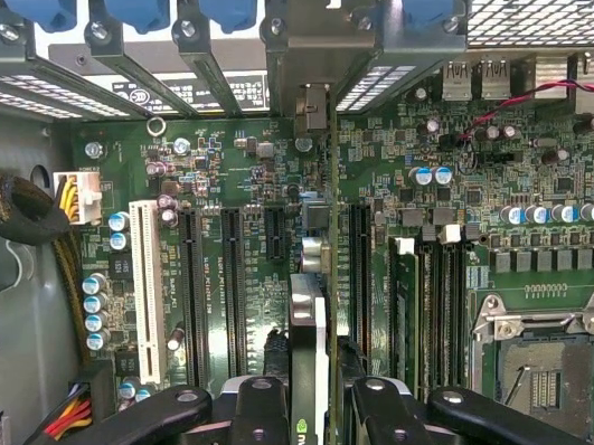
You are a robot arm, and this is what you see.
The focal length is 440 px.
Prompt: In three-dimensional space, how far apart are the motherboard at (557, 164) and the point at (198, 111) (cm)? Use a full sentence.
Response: As the crow flies, the motherboard at (557, 164) to the point at (198, 111) is 17.8 cm.

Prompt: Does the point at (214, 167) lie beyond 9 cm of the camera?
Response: yes

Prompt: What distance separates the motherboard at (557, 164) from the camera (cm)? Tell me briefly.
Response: The motherboard at (557, 164) sits 22.1 cm from the camera.

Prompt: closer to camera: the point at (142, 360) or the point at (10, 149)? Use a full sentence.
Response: Checking the point at (142, 360) against the point at (10, 149), the one with less depth is the point at (10, 149).

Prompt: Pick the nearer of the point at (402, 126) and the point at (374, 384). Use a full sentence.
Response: In the depth comparison of the point at (402, 126) and the point at (374, 384), the closer one is the point at (374, 384).

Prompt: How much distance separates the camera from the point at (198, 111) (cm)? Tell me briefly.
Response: The point at (198, 111) sits 19.8 cm from the camera.

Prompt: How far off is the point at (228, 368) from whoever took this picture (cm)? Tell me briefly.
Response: The depth of the point at (228, 368) is 22.1 cm.

